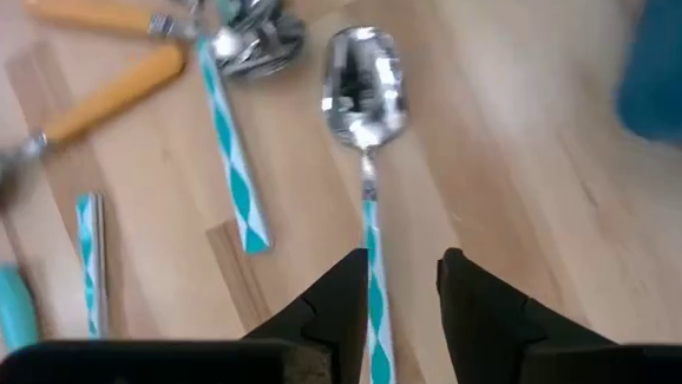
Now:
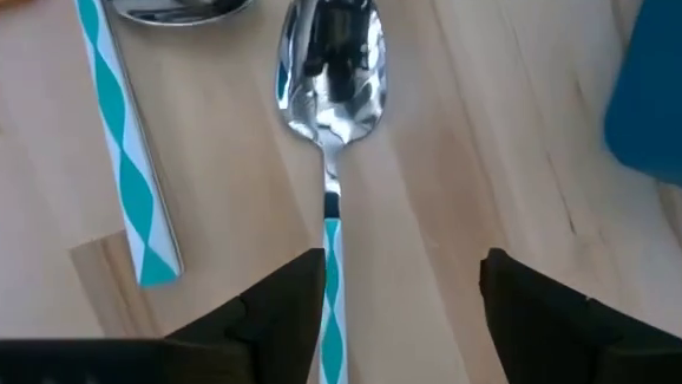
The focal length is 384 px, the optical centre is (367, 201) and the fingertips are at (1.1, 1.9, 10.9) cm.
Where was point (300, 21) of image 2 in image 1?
[333, 60]
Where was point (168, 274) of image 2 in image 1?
[262, 245]
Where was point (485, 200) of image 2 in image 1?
[502, 179]
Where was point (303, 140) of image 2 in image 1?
[346, 144]
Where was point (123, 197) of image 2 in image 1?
[233, 195]
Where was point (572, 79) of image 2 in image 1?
[579, 70]
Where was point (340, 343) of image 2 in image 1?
[381, 295]
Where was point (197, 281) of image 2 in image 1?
[283, 249]
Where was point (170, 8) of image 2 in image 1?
[256, 67]
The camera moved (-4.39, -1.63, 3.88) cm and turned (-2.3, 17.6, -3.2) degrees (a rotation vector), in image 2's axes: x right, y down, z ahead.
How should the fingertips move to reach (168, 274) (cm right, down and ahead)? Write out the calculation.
Match in image 1: (262, 245)
Lens distortion: small
Corrected for the turn = (262, 245) rotated by (2.3, -17.6, 3.2) degrees = (117, 224)
Disparity in x = 117 - 168 = -51 px
Pixels from centre = 117 - 367 = -250 px
Depth = (focal length · move right - pixels from centre · move ahead) / disparity = (384 · (-4.39) - (-250) · 3.88) / (-51) = (-1685.76 - (-970)) / (-51) = -715.76 / (-51) = 14.0 cm
Right of the camera = (x - centre x) · depth / focal length = (168 - 367) · 14.0 / 384 = -7.3 cm
Down from the camera = (y - centre y) · depth / focal length = (274 - 201) · 14.0 / 384 = 2.7 cm
Offset = (right, down, depth) - fingertips = (-7.3, 2.7, 14.0) - (1.1, 1.9, 10.9) = (-8.4, 0.8, 3.1) cm
Between the fingers? no
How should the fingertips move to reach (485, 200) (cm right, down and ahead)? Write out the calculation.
Match in image 1: (502, 179)
Lens distortion: small
Corrected for the turn = (502, 179) rotated by (2.3, -17.6, 3.2) degrees = (380, 169)
Disparity in x = 380 - 485 = -105 px
Pixels from centre = 380 - 367 = 13 px
Depth = (focal length · move right - pixels from centre · move ahead) / disparity = (384 · (-4.39) - 13 · 3.88) / (-105) = (-1685.76 - 50.44) / (-105) = -1736.2 / (-105) = 16.5 cm
Right of the camera = (x - centre x) · depth / focal length = (485 - 367) · 16.5 / 384 = 5.1 cm
Down from the camera = (y - centre y) · depth / focal length = (200 - 201) · 16.5 / 384 = 0.0 cm
Offset = (right, down, depth) - fingertips = (5.1, 0.0, 16.5) - (1.1, 1.9, 10.9) = (4.0, -1.9, 5.6) cm
Between the fingers? no
